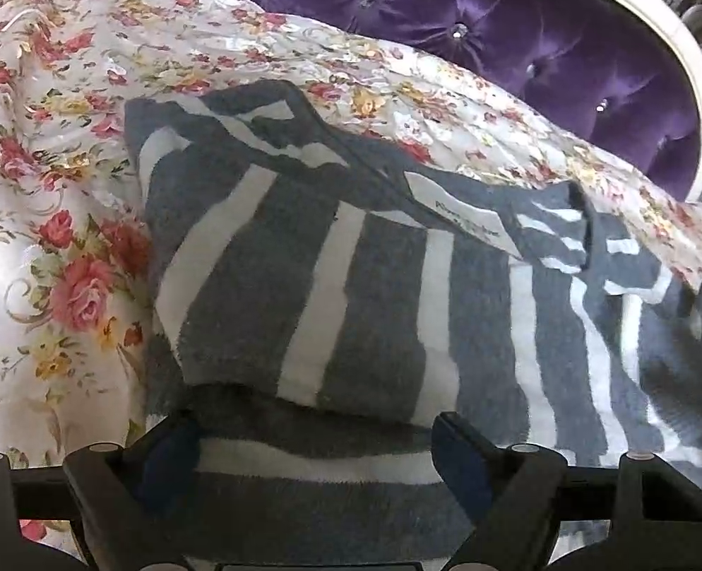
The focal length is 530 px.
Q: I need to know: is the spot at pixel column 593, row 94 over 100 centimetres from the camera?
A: No
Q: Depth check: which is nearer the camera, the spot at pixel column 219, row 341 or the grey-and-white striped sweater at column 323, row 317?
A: The spot at pixel column 219, row 341
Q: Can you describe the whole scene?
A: A dark grey knitted garment with off-white stripes lies partly folded on a white bedspread patterned with pink, red and yellow flowers. Behind it is a purple tufted headboard with shiny buttons and a pale frame. Black gripper parts are visible along the bottom of the view.
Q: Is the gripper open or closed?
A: It looks open.
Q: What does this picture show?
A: It shows a striped grey and off-white garment on a flowery bedspread, with a black gripper in front of it.
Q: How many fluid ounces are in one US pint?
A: There are 16 US fluid ounces in one US pint.
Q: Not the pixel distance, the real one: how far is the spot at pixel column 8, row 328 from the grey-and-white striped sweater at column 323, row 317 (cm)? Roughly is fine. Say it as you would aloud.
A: Eleven centimetres
